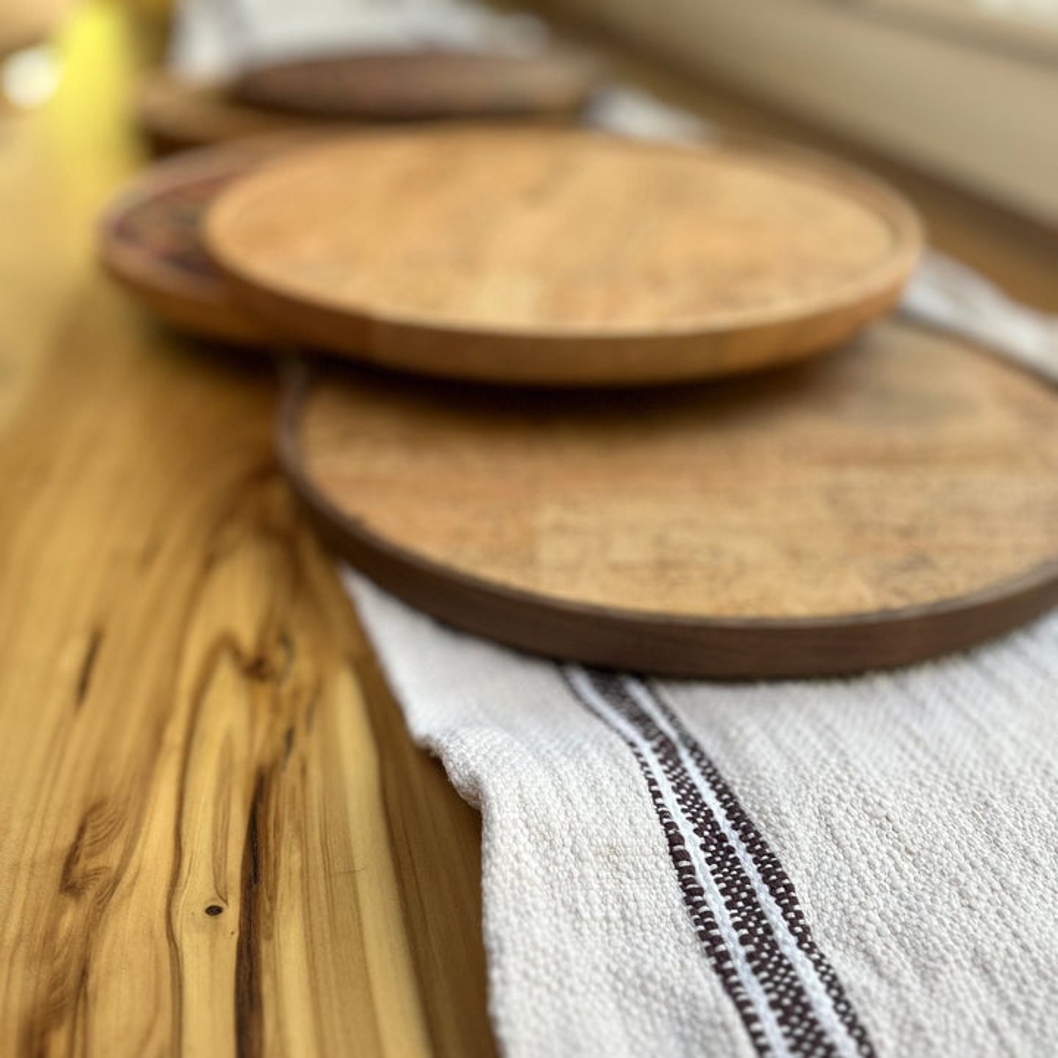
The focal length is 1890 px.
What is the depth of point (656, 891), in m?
0.682
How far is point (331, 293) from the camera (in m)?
0.853
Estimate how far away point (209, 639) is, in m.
0.796
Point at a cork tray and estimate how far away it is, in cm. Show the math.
Position in the image: (565, 252)
Edges: (212, 246), (911, 263)
Apparent span = sqrt((911 - 212)^2 + (263 - 246)^2) = 699 px
Real span ≈ 33.5 cm
Distance = focal length * real span / apparent span = 1890 * 33.5 / 699 = 90.6 cm
